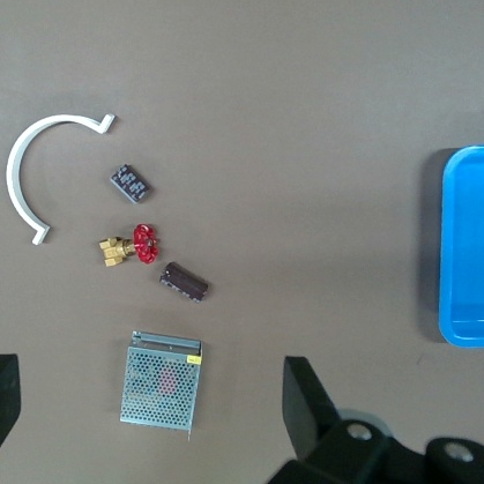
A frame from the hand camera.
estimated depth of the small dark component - 0.577 meters
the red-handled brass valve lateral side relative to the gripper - left
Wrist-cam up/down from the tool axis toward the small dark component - up
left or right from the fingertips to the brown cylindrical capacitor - right
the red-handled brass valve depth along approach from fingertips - 0.428 meters
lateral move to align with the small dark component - left: 0.052 meters
